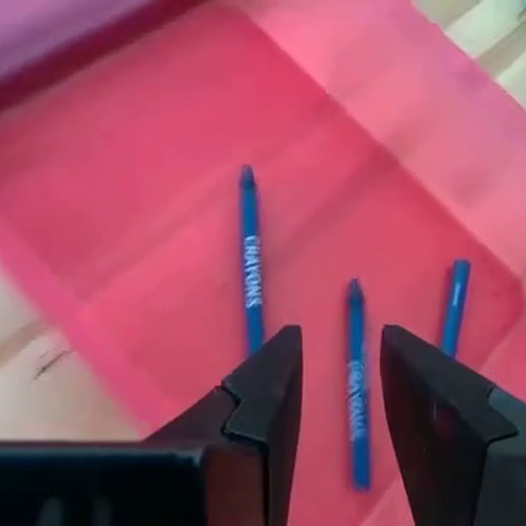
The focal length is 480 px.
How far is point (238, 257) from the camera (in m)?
0.216
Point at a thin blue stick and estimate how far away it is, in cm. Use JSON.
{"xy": [459, 268], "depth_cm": 23.4}
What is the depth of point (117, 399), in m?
0.188
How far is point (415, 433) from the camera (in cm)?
8.4
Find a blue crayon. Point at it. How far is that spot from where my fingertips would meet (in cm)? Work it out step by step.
Where the fingertips would meet: at (349, 350), depth: about 11.0 cm
Blue crayon: at (358, 395), depth: about 20.6 cm
Forward = object depth - fingertip depth = 20.6 - 11.0 = 9.6 cm
Right of the fingertips: about 1.3 cm
Down from the fingertips: about 3.7 cm
Straight-line distance = sqrt(forward^2 + right^2 + down^2) = sqrt(9.6^2 + 1.3^2 + 3.7^2) = 10.4 cm
